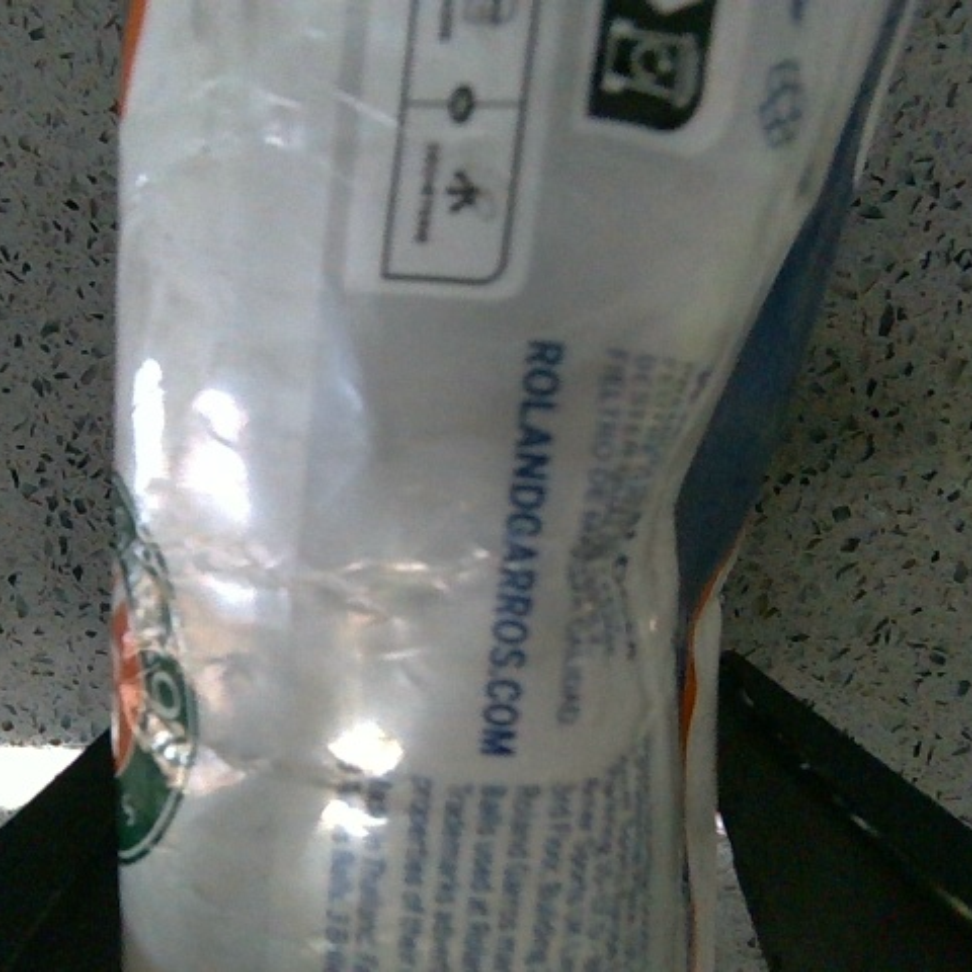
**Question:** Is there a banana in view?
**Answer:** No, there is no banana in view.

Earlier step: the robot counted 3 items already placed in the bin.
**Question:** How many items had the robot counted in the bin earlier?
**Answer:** 3 items

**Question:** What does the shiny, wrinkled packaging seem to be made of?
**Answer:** Thin, flexible plastic

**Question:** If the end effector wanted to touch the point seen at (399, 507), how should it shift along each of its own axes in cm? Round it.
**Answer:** You'd move 1 centimeter to the left, 4 centimeters up and 2 centimeters back.

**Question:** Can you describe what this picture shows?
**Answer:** A shiny, wrinkled whitish package with printed text is seen close up over a speckled grey surface, with dark gripper fingers at the lower edges.

